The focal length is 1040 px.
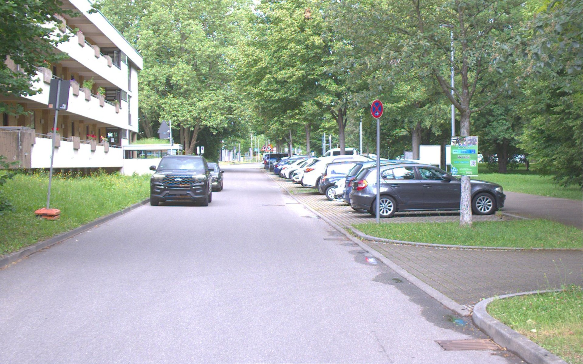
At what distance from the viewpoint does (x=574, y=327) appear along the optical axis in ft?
30.8

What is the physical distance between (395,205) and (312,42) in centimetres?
1926

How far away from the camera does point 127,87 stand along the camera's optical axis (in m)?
77.2

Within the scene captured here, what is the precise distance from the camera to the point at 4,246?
1602 cm

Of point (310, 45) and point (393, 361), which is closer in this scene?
point (393, 361)

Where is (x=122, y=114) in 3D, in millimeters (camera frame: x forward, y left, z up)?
(68701, 11042, 4219)

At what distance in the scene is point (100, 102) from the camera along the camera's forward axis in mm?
58116

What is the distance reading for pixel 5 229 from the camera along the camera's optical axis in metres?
18.7

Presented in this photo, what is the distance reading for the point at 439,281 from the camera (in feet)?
45.2

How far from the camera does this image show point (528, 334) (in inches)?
357

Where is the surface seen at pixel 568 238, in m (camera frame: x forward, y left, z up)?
(20.44, -5.49, -1.18)

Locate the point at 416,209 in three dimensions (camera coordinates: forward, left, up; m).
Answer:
(27.37, -3.35, -0.81)

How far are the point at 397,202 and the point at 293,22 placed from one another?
65.1 ft

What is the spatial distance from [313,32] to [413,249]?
89.8ft

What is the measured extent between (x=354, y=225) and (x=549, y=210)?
5849 millimetres

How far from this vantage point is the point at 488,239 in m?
19.6

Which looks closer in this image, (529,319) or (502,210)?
(529,319)

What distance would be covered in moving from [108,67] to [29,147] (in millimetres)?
27453

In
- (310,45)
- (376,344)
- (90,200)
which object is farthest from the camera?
(310,45)

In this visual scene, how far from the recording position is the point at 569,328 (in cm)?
932

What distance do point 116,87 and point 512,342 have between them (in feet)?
220

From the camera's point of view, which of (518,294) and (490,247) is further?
(490,247)

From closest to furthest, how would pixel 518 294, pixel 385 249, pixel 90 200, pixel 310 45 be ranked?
pixel 518 294 < pixel 385 249 < pixel 90 200 < pixel 310 45
